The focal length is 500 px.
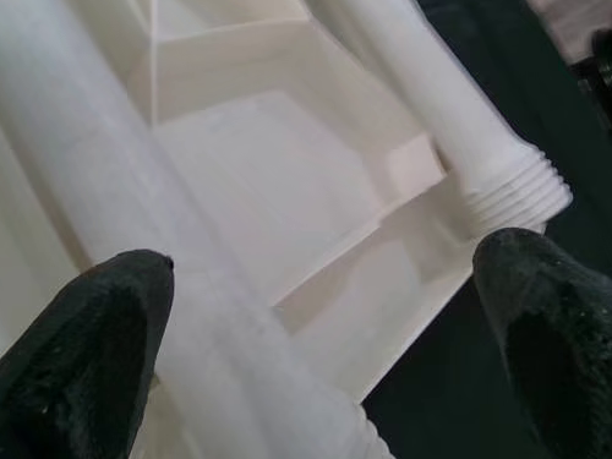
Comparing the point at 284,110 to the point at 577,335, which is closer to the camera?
the point at 577,335

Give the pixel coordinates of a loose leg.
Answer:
(124,244)

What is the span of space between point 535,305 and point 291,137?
0.196 meters

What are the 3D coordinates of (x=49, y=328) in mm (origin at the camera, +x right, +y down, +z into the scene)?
(-36, 14, 68)

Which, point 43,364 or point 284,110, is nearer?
point 43,364

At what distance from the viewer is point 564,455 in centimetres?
7.5

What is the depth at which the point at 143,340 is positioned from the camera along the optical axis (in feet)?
0.287

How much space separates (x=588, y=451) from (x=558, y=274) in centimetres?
2.4

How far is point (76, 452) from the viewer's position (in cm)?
6.5

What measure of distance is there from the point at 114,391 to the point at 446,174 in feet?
0.867

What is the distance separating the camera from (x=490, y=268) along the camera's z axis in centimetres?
9.6

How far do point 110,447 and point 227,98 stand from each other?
0.188 meters

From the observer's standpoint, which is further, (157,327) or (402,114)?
(402,114)

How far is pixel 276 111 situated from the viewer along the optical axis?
26.0cm

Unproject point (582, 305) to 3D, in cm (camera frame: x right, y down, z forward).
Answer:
(3.8, 1.0, 7.1)

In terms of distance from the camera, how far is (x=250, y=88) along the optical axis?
9.91 inches

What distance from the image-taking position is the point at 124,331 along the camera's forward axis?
78mm

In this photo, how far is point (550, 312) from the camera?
0.075 m
